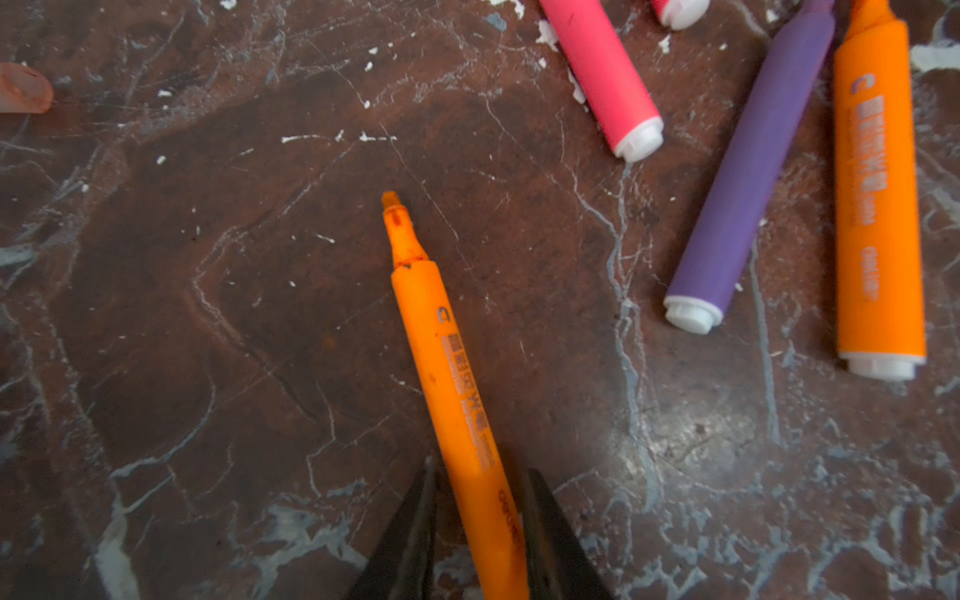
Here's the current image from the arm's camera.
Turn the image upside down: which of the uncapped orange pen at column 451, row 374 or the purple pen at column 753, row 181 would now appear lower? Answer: the purple pen
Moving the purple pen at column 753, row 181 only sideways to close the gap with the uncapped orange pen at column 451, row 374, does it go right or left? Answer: left
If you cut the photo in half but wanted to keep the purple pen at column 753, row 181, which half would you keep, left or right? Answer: right
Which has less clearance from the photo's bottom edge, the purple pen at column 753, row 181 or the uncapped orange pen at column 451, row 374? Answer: the uncapped orange pen
